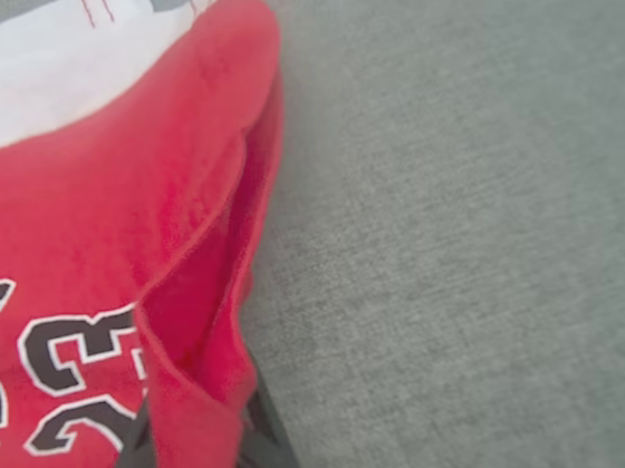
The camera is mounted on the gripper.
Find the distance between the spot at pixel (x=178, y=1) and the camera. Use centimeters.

approx. 16.3 centimeters

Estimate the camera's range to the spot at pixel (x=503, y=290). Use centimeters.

approx. 10.7 centimeters

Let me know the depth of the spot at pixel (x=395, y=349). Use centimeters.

approx. 10.3 centimeters

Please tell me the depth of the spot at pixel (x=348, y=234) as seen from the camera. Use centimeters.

approx. 11.6 centimeters

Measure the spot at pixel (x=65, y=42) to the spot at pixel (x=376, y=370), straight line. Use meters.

approx. 0.120 meters

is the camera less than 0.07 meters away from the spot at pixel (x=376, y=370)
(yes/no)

no

